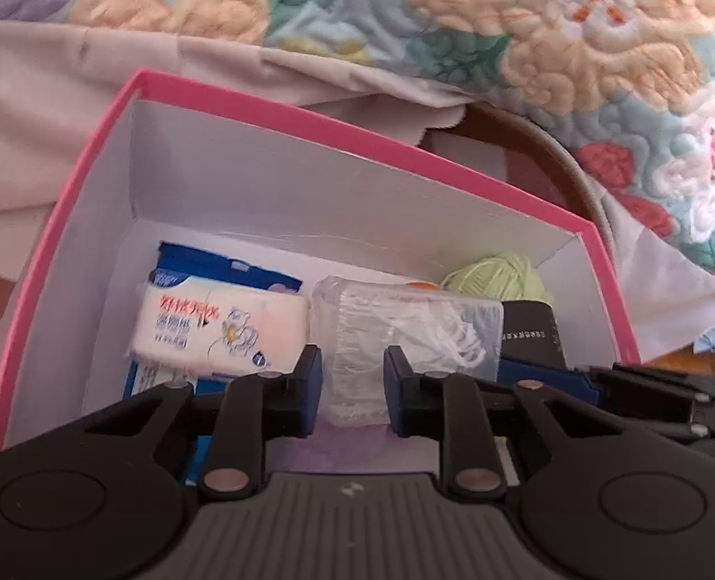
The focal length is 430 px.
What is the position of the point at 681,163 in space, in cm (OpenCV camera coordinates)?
(20.4, -7.3, 20.2)

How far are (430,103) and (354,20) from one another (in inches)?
2.71

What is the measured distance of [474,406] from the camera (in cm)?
8.7

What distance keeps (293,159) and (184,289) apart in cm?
8.2

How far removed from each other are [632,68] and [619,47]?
15mm

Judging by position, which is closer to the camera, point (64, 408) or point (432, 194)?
point (64, 408)

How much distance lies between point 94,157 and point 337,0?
0.15m

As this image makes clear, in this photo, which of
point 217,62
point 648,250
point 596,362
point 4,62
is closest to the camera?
point 4,62

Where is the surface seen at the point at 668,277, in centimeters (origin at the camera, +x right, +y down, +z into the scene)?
(25.0, -0.4, 27.7)

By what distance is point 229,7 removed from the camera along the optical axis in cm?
17.8

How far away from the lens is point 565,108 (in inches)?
8.24

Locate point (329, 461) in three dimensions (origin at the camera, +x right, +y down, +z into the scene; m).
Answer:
(-0.013, 0.083, 0.193)

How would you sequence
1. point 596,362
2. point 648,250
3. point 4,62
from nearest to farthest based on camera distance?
1. point 4,62
2. point 596,362
3. point 648,250

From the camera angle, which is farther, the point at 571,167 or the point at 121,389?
the point at 571,167

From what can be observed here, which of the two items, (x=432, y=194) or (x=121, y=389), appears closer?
(x=121, y=389)

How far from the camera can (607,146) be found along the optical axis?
0.715ft

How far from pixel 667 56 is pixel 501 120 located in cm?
12.3

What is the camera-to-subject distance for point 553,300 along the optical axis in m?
0.28

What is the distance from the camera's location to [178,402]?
85 mm

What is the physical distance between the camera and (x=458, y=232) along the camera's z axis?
25.5cm

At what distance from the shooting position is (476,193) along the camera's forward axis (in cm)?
22.7

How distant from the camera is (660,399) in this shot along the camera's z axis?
14.9 cm

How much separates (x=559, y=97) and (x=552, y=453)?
0.21m
